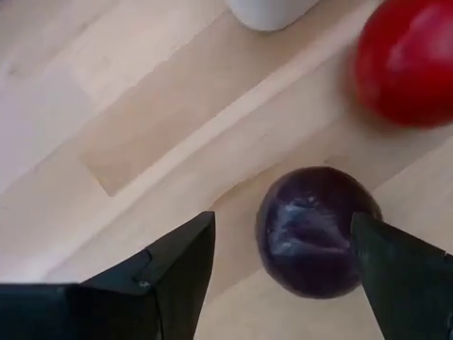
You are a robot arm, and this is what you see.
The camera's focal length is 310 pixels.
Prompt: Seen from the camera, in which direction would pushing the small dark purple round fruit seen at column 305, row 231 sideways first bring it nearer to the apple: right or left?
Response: right

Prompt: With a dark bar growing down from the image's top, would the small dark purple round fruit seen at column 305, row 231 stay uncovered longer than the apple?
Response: yes

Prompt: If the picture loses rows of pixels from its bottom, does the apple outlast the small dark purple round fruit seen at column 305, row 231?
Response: yes

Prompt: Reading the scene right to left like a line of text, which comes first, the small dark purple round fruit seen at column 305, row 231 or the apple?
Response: the apple

